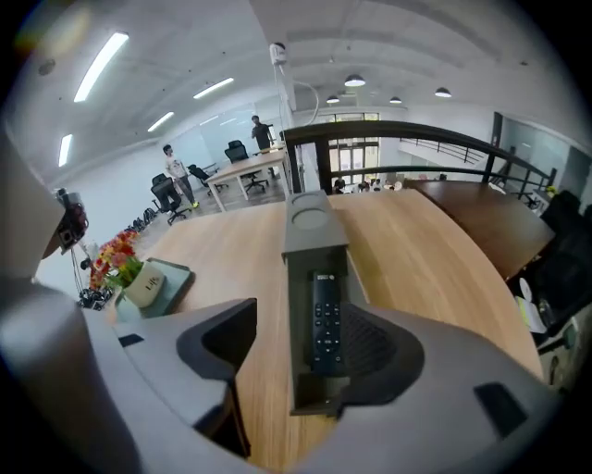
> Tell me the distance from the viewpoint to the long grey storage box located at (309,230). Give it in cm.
About 26.9 cm.
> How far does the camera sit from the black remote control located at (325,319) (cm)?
About 16.5 cm.
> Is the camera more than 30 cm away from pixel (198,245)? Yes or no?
Yes.
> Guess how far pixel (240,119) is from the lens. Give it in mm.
About 3678 mm.
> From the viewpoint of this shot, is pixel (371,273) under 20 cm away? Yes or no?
No.
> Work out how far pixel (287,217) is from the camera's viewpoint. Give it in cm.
About 32.0 cm.
